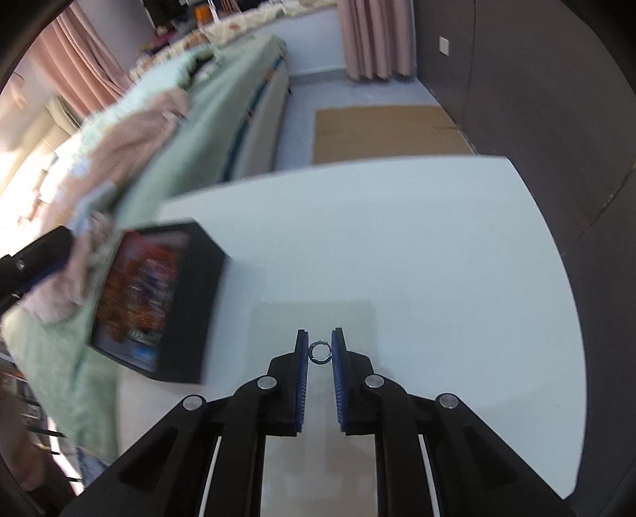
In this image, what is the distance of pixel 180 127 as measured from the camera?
0.407m

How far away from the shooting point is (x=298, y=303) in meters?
0.187

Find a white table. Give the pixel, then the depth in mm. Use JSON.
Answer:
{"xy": [398, 246], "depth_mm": 189}

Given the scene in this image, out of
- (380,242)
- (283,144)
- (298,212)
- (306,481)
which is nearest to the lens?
(306,481)

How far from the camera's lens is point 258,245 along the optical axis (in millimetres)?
217

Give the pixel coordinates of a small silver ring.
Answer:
[319,352]

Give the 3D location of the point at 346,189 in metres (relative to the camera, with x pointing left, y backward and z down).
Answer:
(-0.027, -0.224, -0.079)

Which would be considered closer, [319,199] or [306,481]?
[306,481]

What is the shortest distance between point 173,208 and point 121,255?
11.2cm

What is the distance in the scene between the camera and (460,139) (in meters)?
0.827

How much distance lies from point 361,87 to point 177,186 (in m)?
1.377

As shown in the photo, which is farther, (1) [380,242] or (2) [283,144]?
(2) [283,144]

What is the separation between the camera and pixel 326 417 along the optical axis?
0.147 m

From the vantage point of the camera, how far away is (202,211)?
253 millimetres

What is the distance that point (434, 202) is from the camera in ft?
0.653

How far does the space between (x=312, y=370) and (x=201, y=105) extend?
622 millimetres

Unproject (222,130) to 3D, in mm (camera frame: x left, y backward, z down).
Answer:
(214, -453, -319)

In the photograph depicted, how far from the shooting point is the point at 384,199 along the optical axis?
211mm

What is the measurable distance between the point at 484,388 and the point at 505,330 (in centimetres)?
4.6
